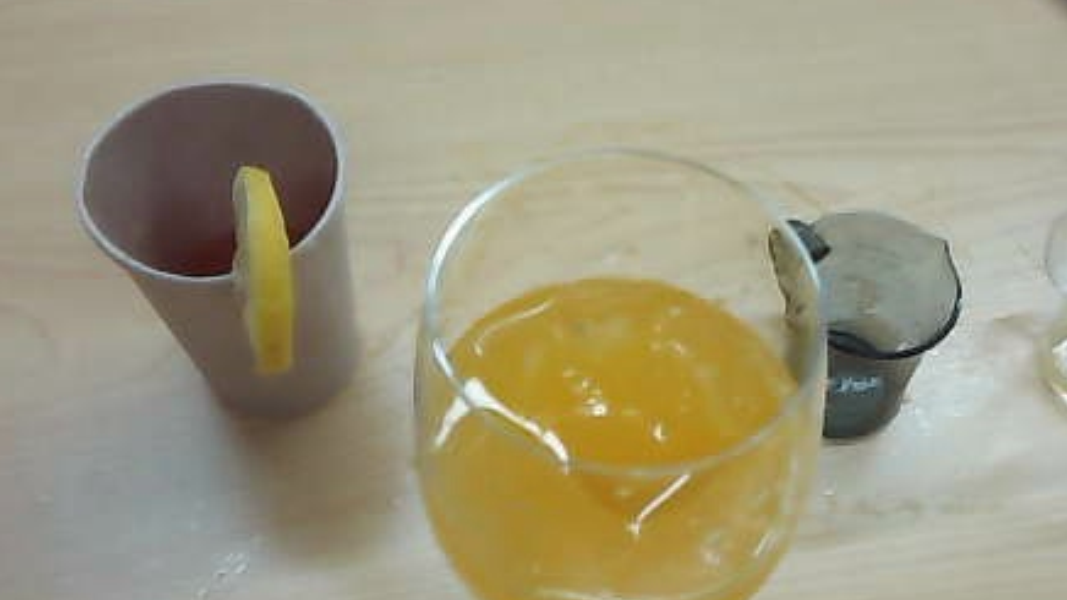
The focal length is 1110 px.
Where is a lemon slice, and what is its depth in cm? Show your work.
Position in the image: (263, 260)
Edges: (261, 169), (267, 372)
Apparent size = √((267 - 261)² + (372 - 169)²) = 203 px
True size ≈ 5.2 cm
Distance from the camera = focal length · true size / apparent size = 1110 · 5.2 / 203 = 28.4 cm
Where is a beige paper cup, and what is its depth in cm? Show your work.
Position in the image: (155, 199)
Edges: (203, 85), (229, 405)
Apparent size = √((229 - 203)² + (405 - 85)²) = 321 px
True size ≈ 10.2 cm
Distance from the camera = focal length · true size / apparent size = 1110 · 10.2 / 321 = 35.3 cm
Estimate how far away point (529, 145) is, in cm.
45.5
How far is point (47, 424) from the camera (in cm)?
37.2
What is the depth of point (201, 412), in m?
0.380
